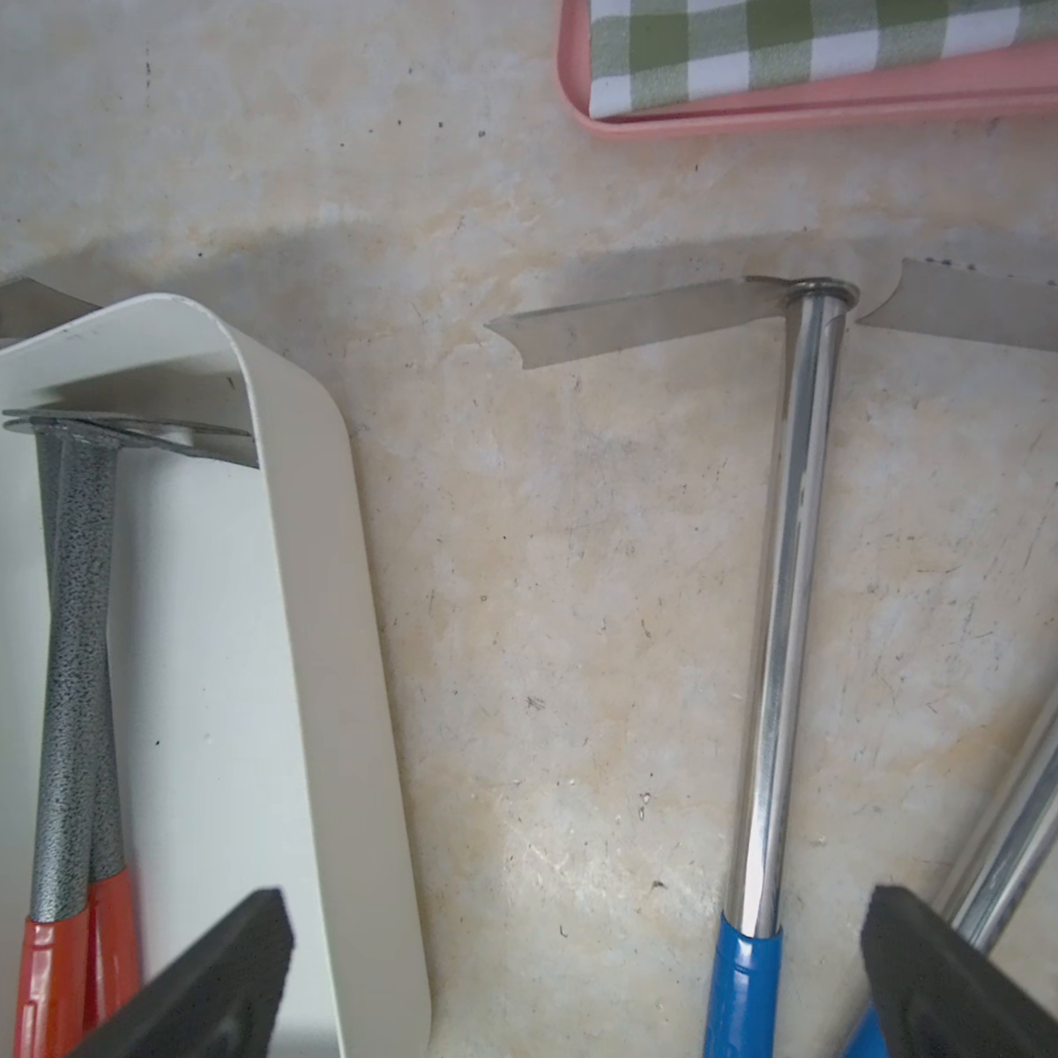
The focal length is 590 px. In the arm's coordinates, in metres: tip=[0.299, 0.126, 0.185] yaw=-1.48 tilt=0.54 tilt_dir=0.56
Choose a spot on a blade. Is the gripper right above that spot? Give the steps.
Blade: at (954, 302)
Going straight down, the gripper lands at: (689, 681)
Offset right in the picture ~ 0.104 m
Offset up in the picture ~ 0.144 m
Picture right, in the arm's axes = (cos(yaw), sin(yaw)) = (cos(-1.48), sin(-1.48)) = (0.091, -0.996)
Picture up, in the arm's axes = (-sin(yaw), cos(yaw)) = (0.996, 0.091)
Move = offset right * picture right + offset up * picture up = 0.104 * (0.091, -0.996) + 0.144 * (0.996, 0.091) = (0.153, -0.090) m
Goal = tip + move = (0.299, 0.126) + (0.153, -0.090) = (0.452, 0.036) m
Length of the move = sqrt(0.153**2 + (-0.090)**2) = 0.178 m
Lined up (within 0.02 m)? 0.178 >= 0.02, so no
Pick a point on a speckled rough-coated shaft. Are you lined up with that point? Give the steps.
Speckled rough-coated shaft: at (78, 670)
Going straight down, the gripper lands at: (689, 681)
Offset right in the picture ~ -0.300 m
Offset up in the picture ~ -0.003 m
Picture right, in the arm's axes = (cos(yaw), sin(yaw)) = (cos(-1.48), sin(-1.48)) = (0.091, -0.996)
Picture up, in the arm's axes = (-sin(yaw), cos(yaw)) = (0.996, 0.091)
Move = offset right * picture right + offset up * picture up = -0.300 * (0.091, -0.996) + (-0.003) * (0.996, 0.091) = (-0.030, 0.299) m
Goal = tip + move = (0.299, 0.126) + (-0.030, 0.299) = (0.269, 0.425) m
Length of the move = sqrt((-0.030)**2 + 0.299**2) = 0.301 m
Lined up (within 0.02 m)? 0.301 >= 0.02, so no
